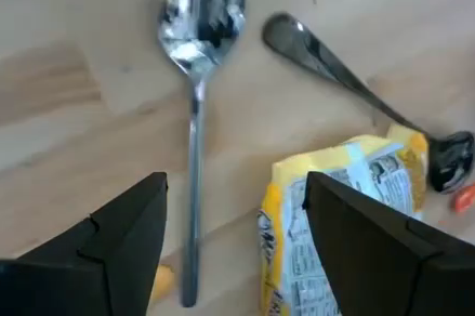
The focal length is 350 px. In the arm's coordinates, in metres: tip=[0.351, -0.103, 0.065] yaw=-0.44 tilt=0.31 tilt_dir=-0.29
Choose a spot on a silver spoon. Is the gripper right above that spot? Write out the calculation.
Silver spoon: at (199, 35)
Spot straight below the gripper: (181, 118)
Gap right in the image ≈ 0.006 m
Gap up in the image ≈ 0.043 m
Image right, in the arm's axes = (cos(yaw), sin(yaw)) = (cos(-0.44), sin(-0.44)) = (0.905, -0.426)
Image up, in the arm's axes = (-sin(yaw), cos(yaw)) = (0.426, 0.905)
Move = gap right × image right + gap up × image up = 0.006 × (0.905, -0.426) + 0.043 × (0.426, 0.905) = (0.024, 0.036) m
Target = tip + move = (0.351, -0.103) + (0.024, 0.036) = (0.375, -0.067) m
Length of the move = √(0.024² + 0.036²) = 0.043 m
Lined up (within 0.02 m)? 0.043 ≥ 0.02, so no
